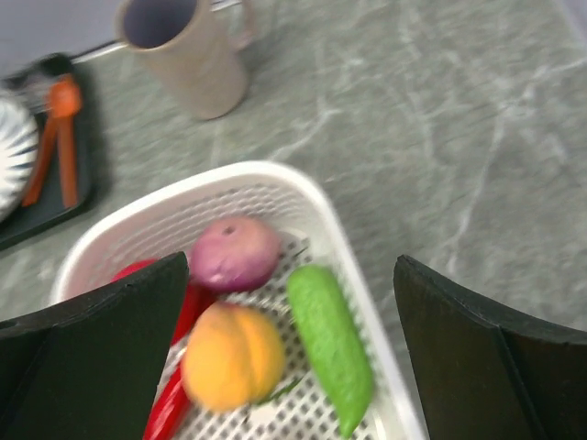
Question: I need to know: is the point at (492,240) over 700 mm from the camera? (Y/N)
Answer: N.

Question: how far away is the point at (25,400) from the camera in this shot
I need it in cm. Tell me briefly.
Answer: The estimated depth of the point at (25,400) from the camera is 6.5 cm.

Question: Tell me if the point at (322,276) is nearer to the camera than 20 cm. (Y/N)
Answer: N.

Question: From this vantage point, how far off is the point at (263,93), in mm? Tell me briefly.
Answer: The point at (263,93) has a depth from the camera of 410 mm.

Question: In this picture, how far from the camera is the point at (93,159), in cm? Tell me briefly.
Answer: From the lens, the point at (93,159) is about 43.7 cm away.

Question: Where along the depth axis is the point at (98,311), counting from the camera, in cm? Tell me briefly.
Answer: The estimated depth of the point at (98,311) from the camera is 8.7 cm.

